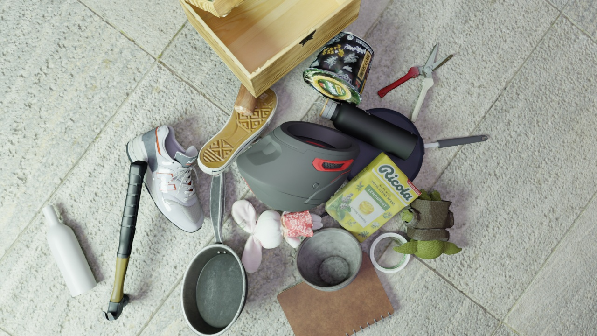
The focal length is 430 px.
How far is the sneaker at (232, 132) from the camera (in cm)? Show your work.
Edges: (273, 91), (203, 171)
Real span parallel to the image plane ≈ 23.0 cm
Apparent span = √((273 - 203)² + (171 - 91)²) = 106 px
Depth = focal length · real span / apparent span = 430 · 23.0 / 106 = 93.3 cm
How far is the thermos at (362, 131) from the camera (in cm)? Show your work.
Edges: (317, 102), (414, 148)
Real span parallel to the image plane ≈ 23.2 cm
Apparent span = √((414 - 317)² + (148 - 102)²) = 107 px
Depth = focal length · real span / apparent span = 430 · 23.2 / 107 = 93.2 cm
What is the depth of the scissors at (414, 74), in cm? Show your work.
Edges: (377, 94), (453, 55)
Real span parallel to the image plane ≈ 19.4 cm
Apparent span = √((453 - 377)² + (94 - 55)²) = 85 px
Depth = focal length · real span / apparent span = 430 · 19.4 / 85 = 98.1 cm
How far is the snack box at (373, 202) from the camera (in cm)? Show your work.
Edges: (340, 225), (402, 171)
Real span parallel to the image plane ≈ 17.9 cm
Apparent span = √((402 - 340)² + (225 - 171)²) = 82 px
Depth = focal length · real span / apparent span = 430 · 17.9 / 82 = 93.9 cm
